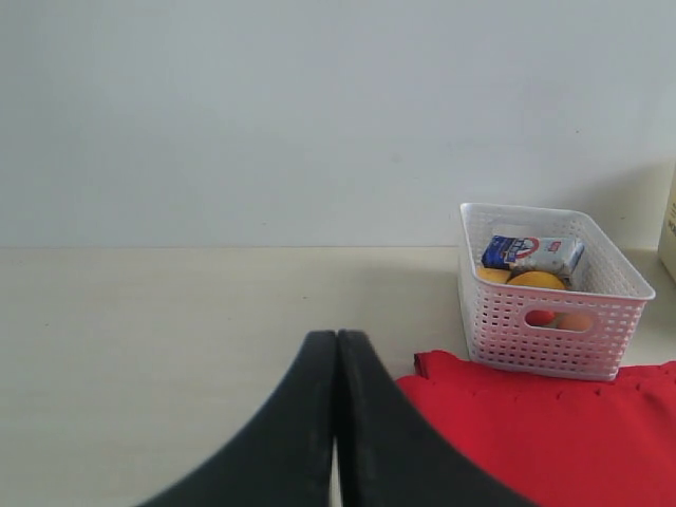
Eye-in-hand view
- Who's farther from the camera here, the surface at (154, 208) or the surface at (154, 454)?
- The surface at (154, 208), I'd say.
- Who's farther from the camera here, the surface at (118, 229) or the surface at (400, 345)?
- The surface at (118, 229), I'd say.
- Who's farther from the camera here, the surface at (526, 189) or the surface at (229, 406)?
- The surface at (526, 189), I'd say.
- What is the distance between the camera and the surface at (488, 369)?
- The surface at (488, 369) sits about 466mm away.
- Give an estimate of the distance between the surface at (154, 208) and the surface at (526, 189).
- I get 493mm.
